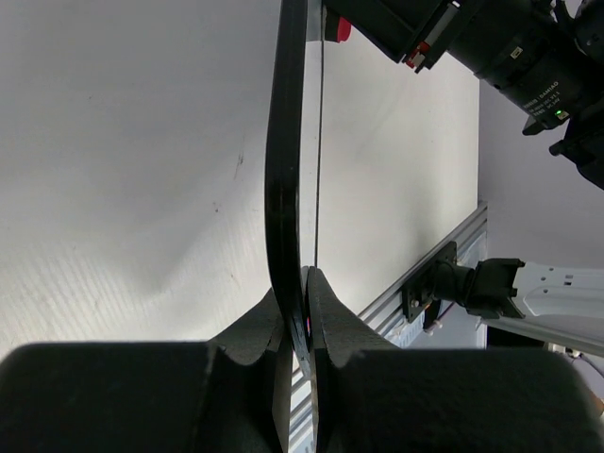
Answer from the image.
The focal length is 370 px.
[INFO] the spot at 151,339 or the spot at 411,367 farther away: the spot at 151,339
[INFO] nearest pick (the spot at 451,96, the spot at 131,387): the spot at 131,387
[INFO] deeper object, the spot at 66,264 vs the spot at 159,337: the spot at 159,337
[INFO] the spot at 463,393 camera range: 0.031 meters
